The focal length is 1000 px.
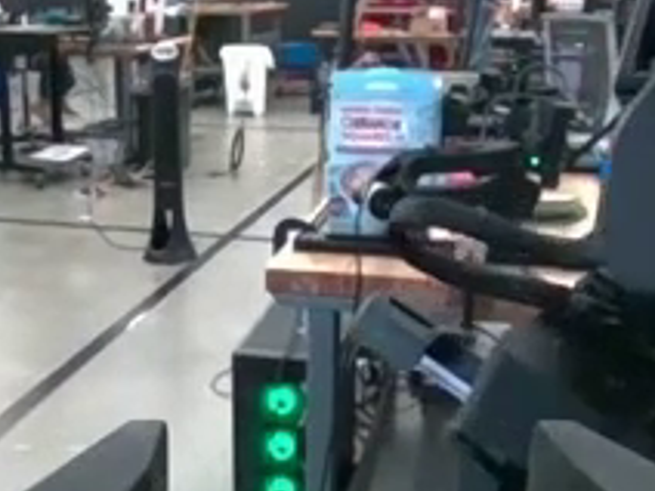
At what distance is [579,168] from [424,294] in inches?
37.38

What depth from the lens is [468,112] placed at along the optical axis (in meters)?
1.97

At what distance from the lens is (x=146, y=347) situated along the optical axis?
144.40 inches

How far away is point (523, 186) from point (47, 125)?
5.08 m

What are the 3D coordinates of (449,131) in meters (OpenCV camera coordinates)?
(0.230, -0.218, 1.956)

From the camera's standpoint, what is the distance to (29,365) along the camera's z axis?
136.34 inches

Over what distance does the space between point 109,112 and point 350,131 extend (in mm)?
4898

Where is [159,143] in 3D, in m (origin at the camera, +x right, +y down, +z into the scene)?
(-0.838, -0.499, 4.938)

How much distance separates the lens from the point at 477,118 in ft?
6.36

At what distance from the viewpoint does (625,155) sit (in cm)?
28.1

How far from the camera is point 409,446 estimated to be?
8.037 ft

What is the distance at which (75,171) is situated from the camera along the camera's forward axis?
20.376ft

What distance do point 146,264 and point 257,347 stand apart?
2.41 meters

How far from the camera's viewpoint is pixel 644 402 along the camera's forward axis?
309 millimetres

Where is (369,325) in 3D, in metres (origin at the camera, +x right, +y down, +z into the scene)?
(0.016, 0.032, 0.392)

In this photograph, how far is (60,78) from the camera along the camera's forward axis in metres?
6.13

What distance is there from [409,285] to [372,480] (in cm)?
70.5
